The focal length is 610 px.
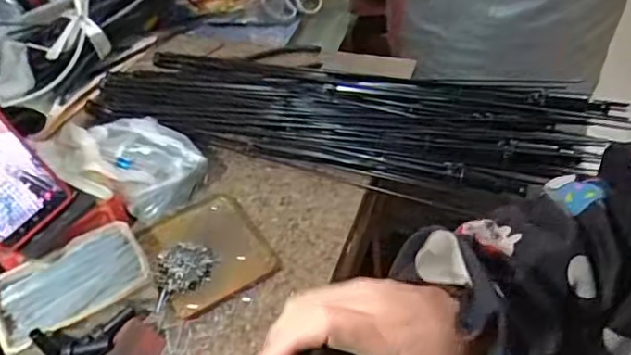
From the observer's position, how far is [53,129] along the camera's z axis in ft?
2.478

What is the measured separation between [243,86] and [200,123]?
70 mm

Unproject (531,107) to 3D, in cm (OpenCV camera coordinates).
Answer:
(21.9, -7.1, 62.1)

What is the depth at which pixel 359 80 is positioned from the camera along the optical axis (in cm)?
68.4

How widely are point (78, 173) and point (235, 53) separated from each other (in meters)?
0.291

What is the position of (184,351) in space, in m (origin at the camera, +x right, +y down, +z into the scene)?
(-0.110, 0.146, 0.513)

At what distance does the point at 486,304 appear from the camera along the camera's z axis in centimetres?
30.5

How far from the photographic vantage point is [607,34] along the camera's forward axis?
110.5 centimetres

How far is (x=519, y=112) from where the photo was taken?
2.043ft

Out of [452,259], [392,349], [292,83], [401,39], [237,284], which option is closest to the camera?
[392,349]

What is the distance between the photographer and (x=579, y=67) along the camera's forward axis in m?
1.123

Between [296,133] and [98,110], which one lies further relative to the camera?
[98,110]

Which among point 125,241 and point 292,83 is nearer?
point 125,241

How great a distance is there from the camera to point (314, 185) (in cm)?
63.8

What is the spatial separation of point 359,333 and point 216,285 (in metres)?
0.291

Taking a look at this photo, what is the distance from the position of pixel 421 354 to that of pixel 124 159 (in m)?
0.427

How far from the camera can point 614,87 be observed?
138.4 cm

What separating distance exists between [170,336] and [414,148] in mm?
298

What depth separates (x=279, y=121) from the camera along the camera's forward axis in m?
0.682

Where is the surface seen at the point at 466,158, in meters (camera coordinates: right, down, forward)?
(0.149, -0.019, 0.605)

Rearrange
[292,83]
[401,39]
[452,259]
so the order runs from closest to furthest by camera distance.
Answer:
[452,259] < [292,83] < [401,39]

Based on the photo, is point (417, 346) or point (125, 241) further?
point (125, 241)
